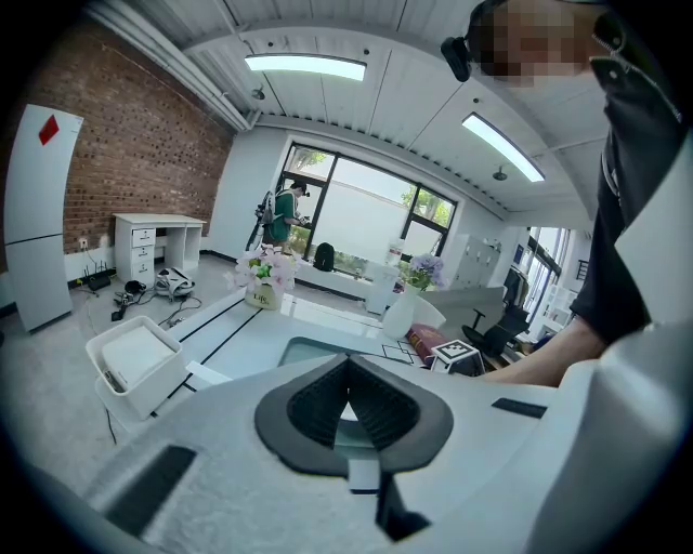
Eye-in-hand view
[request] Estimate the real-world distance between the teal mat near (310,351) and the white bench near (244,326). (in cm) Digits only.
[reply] 18.4
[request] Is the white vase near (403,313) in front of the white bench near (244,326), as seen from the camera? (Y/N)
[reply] N
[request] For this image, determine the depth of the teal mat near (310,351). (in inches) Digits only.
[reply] 15.0
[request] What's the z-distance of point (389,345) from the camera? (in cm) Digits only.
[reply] 51.7
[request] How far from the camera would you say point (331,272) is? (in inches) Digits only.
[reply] 116.8
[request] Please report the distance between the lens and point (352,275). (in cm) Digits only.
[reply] 315.8
